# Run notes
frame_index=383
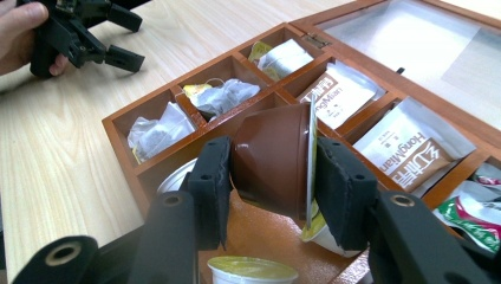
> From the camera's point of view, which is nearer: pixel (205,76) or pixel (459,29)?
It looks like pixel (205,76) is nearer.
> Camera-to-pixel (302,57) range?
23.2 cm, roughly.
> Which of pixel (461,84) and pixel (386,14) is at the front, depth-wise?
Should be pixel (461,84).
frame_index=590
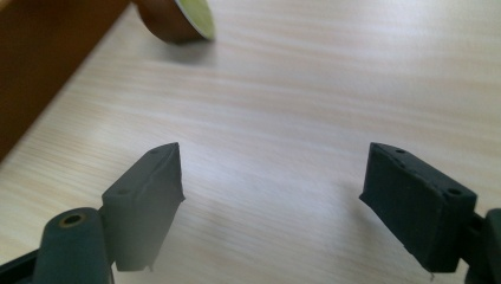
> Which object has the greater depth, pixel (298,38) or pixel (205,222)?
Pixel (298,38) is further away.
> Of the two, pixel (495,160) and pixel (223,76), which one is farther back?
Probably pixel (223,76).
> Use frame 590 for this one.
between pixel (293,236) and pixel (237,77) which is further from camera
Pixel (237,77) is more distant.
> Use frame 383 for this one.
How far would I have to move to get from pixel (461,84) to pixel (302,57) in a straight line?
They're about 16.0 cm apart.
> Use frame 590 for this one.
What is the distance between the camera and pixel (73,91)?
Pixel (73,91) sits about 17.9 cm away.
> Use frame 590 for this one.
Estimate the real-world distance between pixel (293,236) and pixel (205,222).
My estimate is 4.4 cm.
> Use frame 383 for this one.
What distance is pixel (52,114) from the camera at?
30.1 cm.
